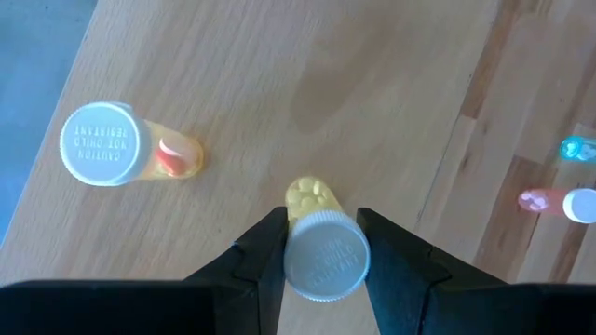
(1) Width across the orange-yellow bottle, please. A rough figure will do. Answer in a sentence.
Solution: It measures about 1 inch.
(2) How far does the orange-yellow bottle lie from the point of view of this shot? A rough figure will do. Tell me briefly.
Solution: Approximately 4 inches.
